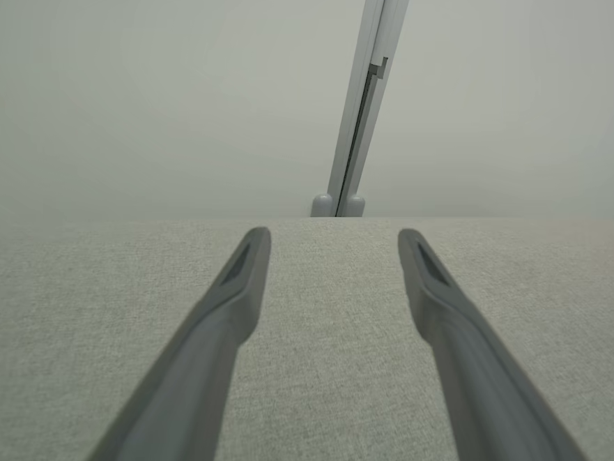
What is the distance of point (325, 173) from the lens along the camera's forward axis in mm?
663

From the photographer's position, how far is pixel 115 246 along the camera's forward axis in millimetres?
293

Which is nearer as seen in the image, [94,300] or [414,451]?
[414,451]

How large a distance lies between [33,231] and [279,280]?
0.213 meters

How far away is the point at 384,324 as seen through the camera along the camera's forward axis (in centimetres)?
23.9

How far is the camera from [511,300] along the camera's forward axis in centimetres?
27.6

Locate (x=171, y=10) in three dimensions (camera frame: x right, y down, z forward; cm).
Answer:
(-18.4, -30.1, 46.8)

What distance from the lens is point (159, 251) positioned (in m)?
0.293

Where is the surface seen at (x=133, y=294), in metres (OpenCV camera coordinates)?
(-0.117, 0.043, 0.246)

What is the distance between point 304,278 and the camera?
0.276 meters

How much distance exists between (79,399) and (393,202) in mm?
646

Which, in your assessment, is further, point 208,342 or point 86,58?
point 86,58

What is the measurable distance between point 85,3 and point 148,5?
0.077m

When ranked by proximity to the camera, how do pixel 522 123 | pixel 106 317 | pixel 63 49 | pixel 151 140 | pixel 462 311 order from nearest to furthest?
pixel 462 311 < pixel 106 317 < pixel 63 49 < pixel 151 140 < pixel 522 123

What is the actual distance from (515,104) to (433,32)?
0.822 ft

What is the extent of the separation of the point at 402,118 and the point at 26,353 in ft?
1.979

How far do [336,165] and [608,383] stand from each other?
524mm

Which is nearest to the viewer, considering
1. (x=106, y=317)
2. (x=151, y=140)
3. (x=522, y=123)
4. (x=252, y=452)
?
(x=252, y=452)

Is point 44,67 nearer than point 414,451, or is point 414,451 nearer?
point 414,451

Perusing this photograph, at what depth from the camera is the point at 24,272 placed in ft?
0.839

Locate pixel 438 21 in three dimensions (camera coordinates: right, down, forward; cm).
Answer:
(21.9, -34.9, 52.9)

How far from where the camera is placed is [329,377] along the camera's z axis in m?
0.200

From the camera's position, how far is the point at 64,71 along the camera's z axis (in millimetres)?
491
